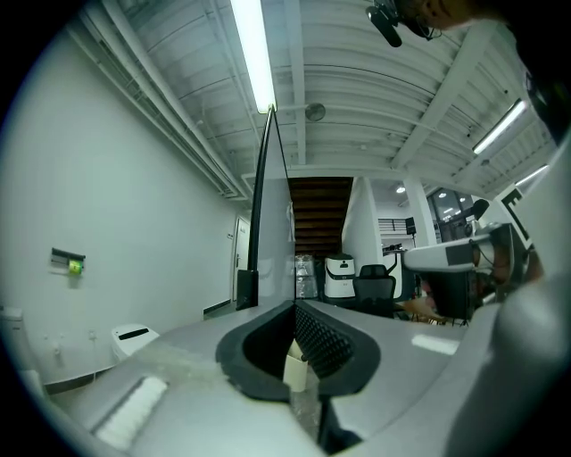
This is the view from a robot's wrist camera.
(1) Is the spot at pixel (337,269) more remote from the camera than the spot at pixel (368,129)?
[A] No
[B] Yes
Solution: B
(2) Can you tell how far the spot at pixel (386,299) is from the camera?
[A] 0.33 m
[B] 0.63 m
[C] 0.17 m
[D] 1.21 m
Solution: D
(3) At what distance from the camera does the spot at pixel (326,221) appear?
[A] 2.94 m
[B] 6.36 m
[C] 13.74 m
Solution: A
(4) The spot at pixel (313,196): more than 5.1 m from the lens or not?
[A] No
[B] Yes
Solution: A
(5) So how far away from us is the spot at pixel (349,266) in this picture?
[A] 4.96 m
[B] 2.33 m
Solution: B
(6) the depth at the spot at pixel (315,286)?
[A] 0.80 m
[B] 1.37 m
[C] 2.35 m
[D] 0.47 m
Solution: C
